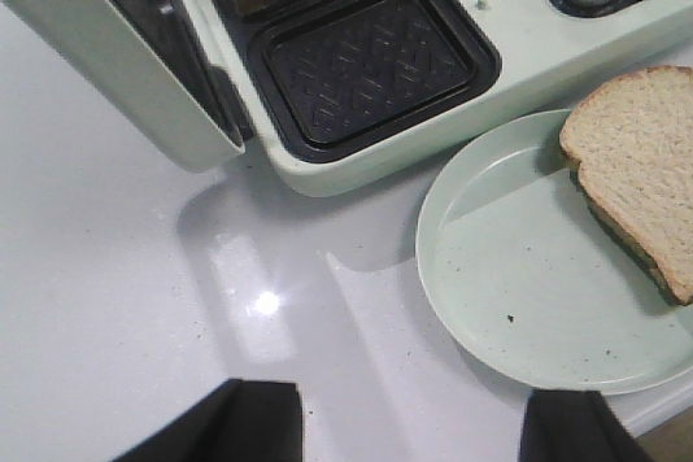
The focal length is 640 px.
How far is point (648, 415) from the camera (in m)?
0.344
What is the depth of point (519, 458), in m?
0.121
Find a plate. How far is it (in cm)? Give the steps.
Pixel: (526, 279)
Opposite edges: (443, 168), (683, 371)
Size in the image = sqrt((683 - 443)^2 + (371 - 168)^2) = 314 px
Actual size: about 18.0 cm
Depth = focal length * actual size / size in the image = 640 * 18.0 / 314 = 36.7 cm
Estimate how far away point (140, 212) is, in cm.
43.6
